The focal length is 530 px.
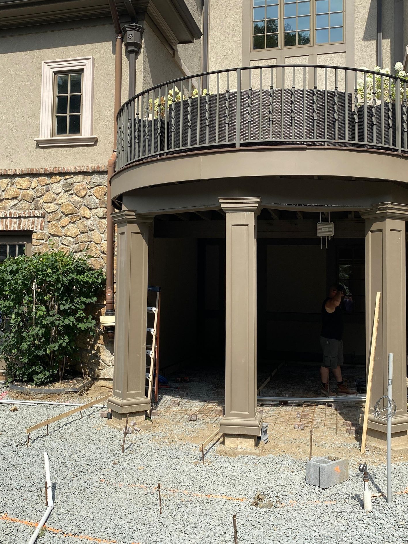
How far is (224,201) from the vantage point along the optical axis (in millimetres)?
5860

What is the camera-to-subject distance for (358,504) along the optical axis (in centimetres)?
449

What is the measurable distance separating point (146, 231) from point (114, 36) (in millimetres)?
4094

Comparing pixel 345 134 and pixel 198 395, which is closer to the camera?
pixel 345 134

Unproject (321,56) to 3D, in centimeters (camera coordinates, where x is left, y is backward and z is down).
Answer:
(-237, -1059, -437)

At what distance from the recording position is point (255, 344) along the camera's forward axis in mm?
5819

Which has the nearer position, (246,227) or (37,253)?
(246,227)

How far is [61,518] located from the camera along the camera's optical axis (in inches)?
164

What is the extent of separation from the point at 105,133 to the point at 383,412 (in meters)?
6.08

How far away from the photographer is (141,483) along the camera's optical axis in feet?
16.1

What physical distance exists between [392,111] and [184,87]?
19.1ft

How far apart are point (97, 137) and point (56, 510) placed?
6275mm

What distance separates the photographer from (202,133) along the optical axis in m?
5.94

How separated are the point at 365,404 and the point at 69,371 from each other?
5016mm

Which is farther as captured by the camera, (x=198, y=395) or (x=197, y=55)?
(x=197, y=55)

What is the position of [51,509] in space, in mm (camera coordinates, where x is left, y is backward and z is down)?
(1226, -4271, 1907)

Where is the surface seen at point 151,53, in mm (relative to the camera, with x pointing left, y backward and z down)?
(930, -9066, -3844)

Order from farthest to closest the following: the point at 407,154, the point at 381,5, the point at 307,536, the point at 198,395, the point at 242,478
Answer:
1. the point at 381,5
2. the point at 198,395
3. the point at 407,154
4. the point at 242,478
5. the point at 307,536

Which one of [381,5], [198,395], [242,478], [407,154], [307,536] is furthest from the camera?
[381,5]

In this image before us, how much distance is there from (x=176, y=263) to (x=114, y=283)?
233 centimetres

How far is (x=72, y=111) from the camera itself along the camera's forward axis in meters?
9.19

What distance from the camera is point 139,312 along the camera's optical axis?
6849mm

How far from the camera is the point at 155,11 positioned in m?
8.92
